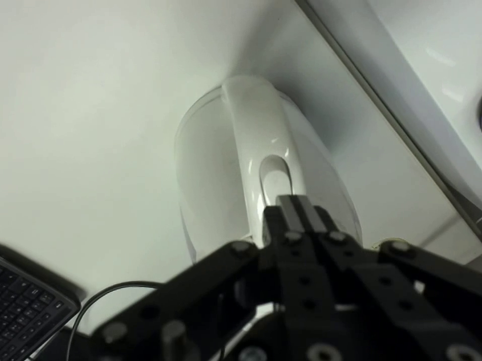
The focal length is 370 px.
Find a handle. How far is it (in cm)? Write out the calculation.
Pixel: (267, 149)
Endpoints: (239, 163), (296, 151)
Size in pixels = √((296 - 239)² + (163 - 151)²) = 58 px
Actual size ≈ 3.3 cm
Distance from the camera = focal length × actual size / size in pixels = 370 × 3.3 / 58 = 21.1 cm
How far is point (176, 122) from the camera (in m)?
0.420
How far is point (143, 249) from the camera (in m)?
0.505
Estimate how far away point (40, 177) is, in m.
0.439
